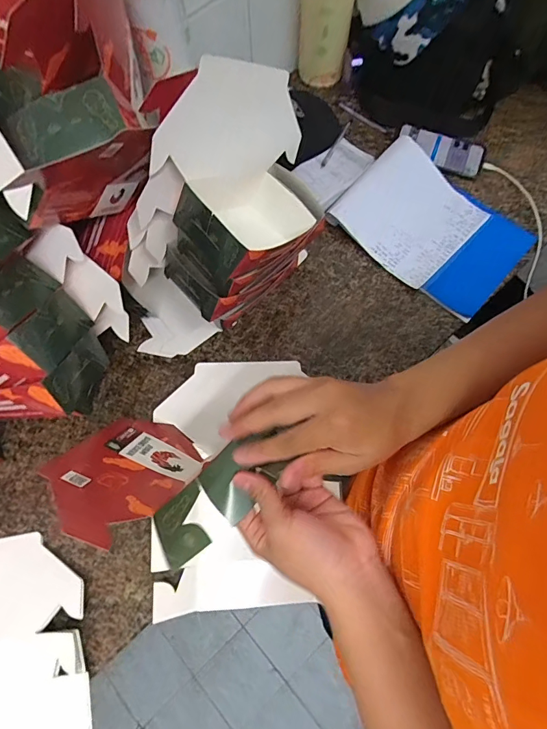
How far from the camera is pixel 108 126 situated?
409 millimetres

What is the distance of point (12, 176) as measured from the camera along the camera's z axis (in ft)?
1.419

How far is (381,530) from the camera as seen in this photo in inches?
14.37

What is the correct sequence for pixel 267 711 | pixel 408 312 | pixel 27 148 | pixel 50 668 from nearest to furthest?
pixel 27 148, pixel 50 668, pixel 408 312, pixel 267 711

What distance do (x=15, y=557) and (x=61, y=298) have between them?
37.3cm

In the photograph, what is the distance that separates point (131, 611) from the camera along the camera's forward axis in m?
0.567

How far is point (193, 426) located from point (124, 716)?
115.3cm

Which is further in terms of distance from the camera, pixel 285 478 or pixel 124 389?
pixel 124 389

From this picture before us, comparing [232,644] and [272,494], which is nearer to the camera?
[272,494]

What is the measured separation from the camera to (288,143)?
0.613m

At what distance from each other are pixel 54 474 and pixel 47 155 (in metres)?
0.321

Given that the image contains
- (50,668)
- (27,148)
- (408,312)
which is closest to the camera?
(27,148)

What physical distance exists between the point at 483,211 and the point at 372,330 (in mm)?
303

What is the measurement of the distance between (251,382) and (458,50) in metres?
0.636

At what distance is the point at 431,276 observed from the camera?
0.703m

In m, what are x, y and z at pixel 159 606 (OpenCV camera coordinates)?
(-0.151, 0.321, 0.546)

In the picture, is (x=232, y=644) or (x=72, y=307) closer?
(x=72, y=307)

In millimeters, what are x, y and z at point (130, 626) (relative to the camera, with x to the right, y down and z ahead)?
(-195, 358, 562)

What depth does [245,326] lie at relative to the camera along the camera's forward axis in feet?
2.264

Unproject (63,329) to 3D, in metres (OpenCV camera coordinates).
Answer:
(-0.271, -0.045, 0.530)

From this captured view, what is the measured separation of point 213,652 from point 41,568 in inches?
35.84

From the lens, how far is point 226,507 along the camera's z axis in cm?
36.5

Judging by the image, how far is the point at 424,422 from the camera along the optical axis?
15.00 inches
